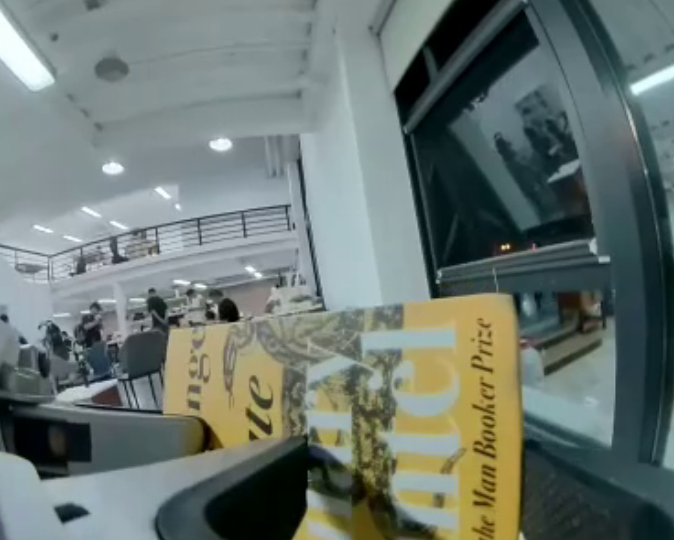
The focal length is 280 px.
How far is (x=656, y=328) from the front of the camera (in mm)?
332

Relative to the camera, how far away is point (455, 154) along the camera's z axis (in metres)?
1.011

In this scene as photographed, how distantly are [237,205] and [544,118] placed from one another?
293.00 inches

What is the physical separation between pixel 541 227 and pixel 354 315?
0.811 m

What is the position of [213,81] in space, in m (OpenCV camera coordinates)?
(-1.004, -1.450, 1.976)

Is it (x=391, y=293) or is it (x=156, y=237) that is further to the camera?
(x=156, y=237)

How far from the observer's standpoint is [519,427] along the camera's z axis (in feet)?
0.181

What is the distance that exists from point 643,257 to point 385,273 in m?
0.984

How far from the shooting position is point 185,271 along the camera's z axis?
732.8 cm

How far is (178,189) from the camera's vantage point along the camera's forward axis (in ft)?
21.947

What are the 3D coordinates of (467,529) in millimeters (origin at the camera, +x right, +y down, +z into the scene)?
(34, 76, 53)

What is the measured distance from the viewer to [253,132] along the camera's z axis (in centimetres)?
234.8

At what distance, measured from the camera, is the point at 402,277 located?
1.251 m

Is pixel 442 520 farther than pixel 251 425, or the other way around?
pixel 251 425

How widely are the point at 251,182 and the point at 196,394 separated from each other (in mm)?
7771

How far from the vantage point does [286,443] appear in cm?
8.1

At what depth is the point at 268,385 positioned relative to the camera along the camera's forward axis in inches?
4.24

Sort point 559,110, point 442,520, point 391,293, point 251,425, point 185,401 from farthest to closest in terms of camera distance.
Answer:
point 391,293 > point 559,110 > point 185,401 > point 251,425 > point 442,520

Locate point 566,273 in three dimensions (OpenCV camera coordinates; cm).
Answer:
(57.9, -0.8, 55.1)

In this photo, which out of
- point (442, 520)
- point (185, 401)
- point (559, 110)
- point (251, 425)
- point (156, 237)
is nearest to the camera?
point (442, 520)

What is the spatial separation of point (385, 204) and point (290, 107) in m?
1.702

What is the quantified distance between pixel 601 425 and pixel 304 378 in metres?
1.230

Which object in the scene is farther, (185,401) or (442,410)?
(185,401)
